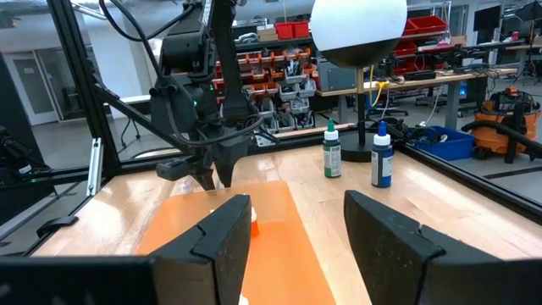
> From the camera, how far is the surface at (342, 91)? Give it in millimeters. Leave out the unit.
2321
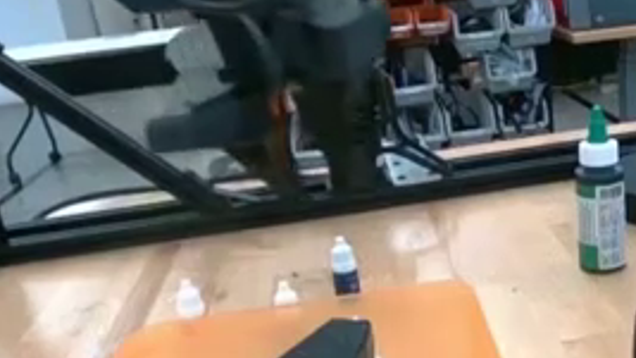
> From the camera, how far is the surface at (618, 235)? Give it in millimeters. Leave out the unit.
527
